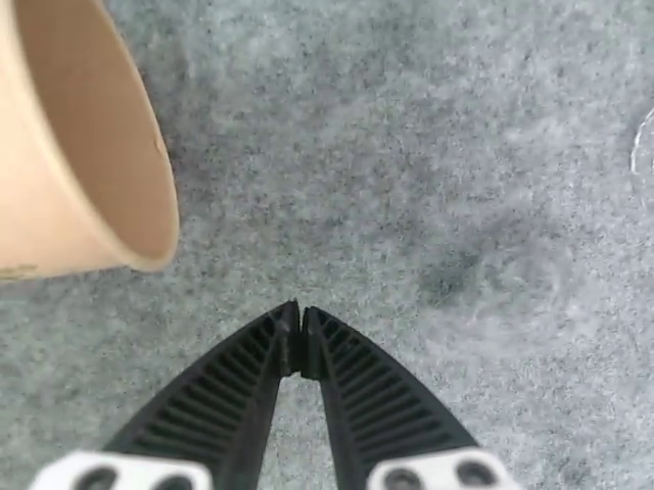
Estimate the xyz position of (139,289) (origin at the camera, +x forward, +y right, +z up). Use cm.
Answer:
(15.6, -6.1, -1.7)

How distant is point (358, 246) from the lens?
0.169 meters

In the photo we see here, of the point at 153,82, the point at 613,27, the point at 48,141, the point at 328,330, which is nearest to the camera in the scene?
the point at 48,141

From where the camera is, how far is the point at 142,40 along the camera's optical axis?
0.484ft

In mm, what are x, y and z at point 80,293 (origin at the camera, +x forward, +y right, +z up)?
(152, -79, -17)

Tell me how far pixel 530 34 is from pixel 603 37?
0.031m

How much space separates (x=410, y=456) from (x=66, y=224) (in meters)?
0.073

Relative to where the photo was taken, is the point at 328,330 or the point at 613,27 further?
the point at 613,27

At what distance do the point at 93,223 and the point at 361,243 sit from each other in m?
0.101

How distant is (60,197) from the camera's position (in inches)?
3.19

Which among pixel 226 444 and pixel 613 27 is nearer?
pixel 226 444

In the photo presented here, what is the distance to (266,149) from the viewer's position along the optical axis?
0.159 m

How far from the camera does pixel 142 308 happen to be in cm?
15.6

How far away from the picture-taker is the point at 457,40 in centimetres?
16.7

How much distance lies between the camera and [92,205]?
85 millimetres

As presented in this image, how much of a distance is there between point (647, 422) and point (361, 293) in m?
0.144

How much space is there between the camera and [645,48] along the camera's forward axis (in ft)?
0.598

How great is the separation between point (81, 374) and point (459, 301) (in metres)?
0.136

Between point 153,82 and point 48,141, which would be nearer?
point 48,141

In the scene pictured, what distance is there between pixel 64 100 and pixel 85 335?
0.244ft

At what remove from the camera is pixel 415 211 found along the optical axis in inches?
6.75

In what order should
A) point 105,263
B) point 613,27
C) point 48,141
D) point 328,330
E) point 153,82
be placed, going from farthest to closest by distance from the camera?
point 613,27 → point 153,82 → point 328,330 → point 105,263 → point 48,141

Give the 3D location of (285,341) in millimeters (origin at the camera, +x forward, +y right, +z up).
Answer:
(118, -10, -26)
